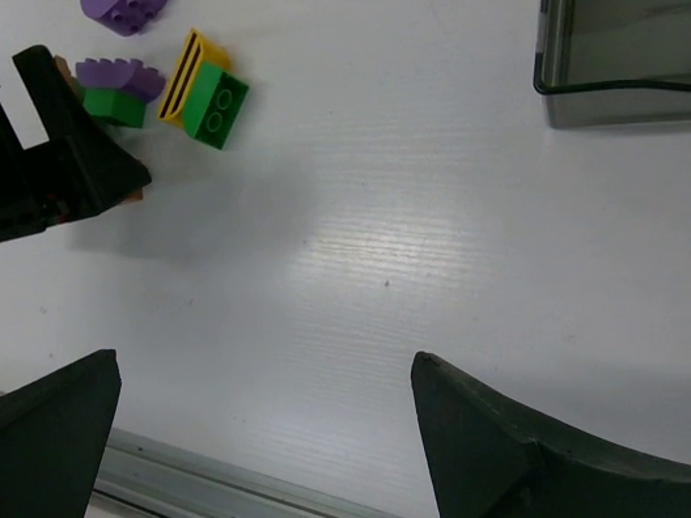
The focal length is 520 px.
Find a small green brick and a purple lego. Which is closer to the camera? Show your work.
Small green brick: pixel (217, 94), depth ≈ 33.0 cm
Purple lego: pixel (122, 9), depth ≈ 37.0 cm
Comparison: 33.0 < 37.0
Closer: small green brick
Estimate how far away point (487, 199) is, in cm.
27.6
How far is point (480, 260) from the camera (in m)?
0.278
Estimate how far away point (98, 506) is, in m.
0.419
